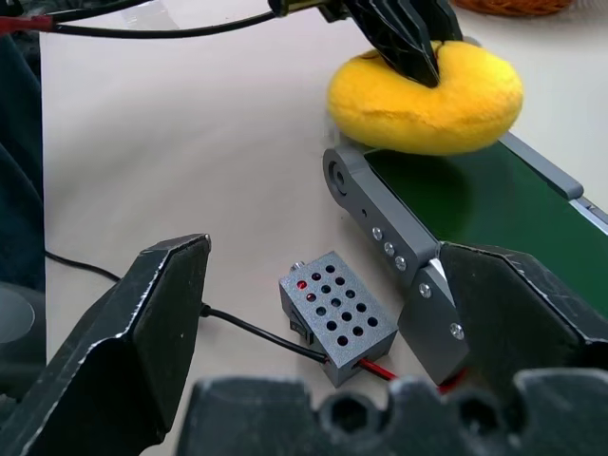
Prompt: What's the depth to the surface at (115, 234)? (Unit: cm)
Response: 26.5 centimetres

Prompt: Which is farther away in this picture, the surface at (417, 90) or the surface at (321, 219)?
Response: the surface at (321, 219)

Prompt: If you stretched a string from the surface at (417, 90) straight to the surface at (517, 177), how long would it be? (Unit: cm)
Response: 7.9 centimetres

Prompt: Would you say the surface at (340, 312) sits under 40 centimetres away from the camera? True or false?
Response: true

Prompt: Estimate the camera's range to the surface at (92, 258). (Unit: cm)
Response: 25.2 centimetres

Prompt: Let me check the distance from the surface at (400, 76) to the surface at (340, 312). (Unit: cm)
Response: 12.6 centimetres

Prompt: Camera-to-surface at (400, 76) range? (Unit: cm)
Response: 19.2 centimetres

